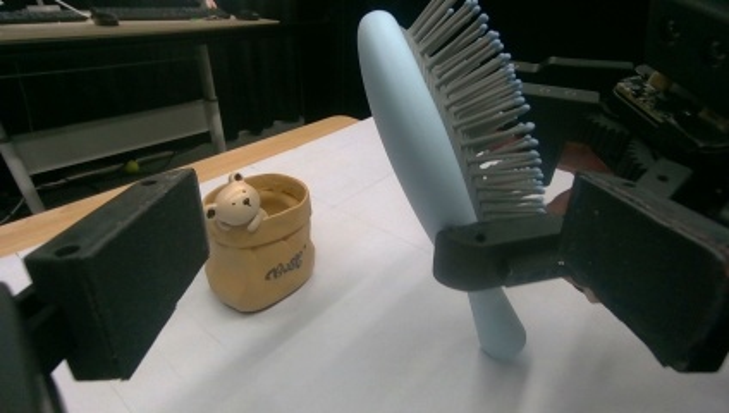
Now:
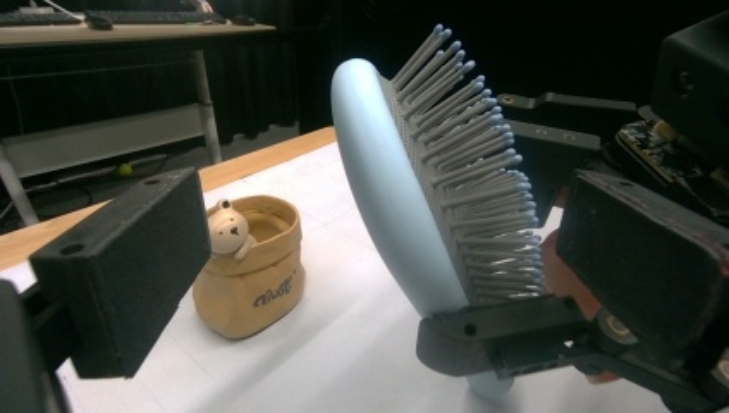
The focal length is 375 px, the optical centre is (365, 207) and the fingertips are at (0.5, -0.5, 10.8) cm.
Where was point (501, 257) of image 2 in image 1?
[508, 189]
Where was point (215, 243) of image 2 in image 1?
[228, 214]
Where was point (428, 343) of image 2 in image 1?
[444, 256]
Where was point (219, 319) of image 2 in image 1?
[232, 292]
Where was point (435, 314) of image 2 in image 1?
[450, 226]
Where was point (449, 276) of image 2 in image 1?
[463, 200]
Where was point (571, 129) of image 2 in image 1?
[572, 87]
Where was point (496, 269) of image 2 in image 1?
[503, 196]
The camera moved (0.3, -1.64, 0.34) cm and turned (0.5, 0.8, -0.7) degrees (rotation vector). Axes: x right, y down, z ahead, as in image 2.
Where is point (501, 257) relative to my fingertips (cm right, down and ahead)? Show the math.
Same point in image 1: (508, 189)
Lens distortion: small
Without the rotation = (508, 189) rotated by (-0.5, -0.8, 0.7) degrees = (502, 194)
Shift in y = 194 - 257 = -63 px
Pixels from centre = 194 - 207 = -13 px
Depth = (focal length · move down - pixels from centre · move ahead) / shift = (375 · (-1.64) - (-13) · 0.34) / (-63) = (-615 - (-4.42)) / (-63) = -610.58 / (-63) = 9.7 cm
Right of the camera = (x - centre x) · depth / focal length = (501 - 365) · 9.7 / 375 = 3.5 cm
Down from the camera = (y - centre y) · depth / focal length = (257 - 207) · 9.7 / 375 = 1.3 cm
From the fingertips = (right, down, depth) - fingertips = (3.5, 1.3, 9.7) - (0.5, -0.5, 10.8) = (3.0, 1.8, -1.1) cm
Between the fingers? maybe
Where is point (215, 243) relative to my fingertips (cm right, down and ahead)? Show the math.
Same point in image 1: (228, 214)
Lens distortion: small
Without the rotation = (228, 214) rotated by (-0.5, -0.8, 0.7) degrees = (222, 216)
Shift in y = 216 - 243 = -27 px
Pixels from centre = 216 - 207 = 9 px
Depth = (focal length · move down - pixels from centre · move ahead) / shift = (375 · (-1.64) - 9 · 0.34) / (-27) = (-615 - 3.06) / (-27) = -618.06 / (-27) = 22.9 cm
Right of the camera = (x - centre x) · depth / focal length = (215 - 365) · 22.9 / 375 = -9.2 cm
Down from the camera = (y - centre y) · depth / focal length = (243 - 207) · 22.9 / 375 = 2.2 cm
From the fingertips = (right, down, depth) - fingertips = (-9.2, 2.2, 22.9) - (0.5, -0.5, 10.8) = (-9.7, 2.7, 12.1) cm
Between the fingers? no
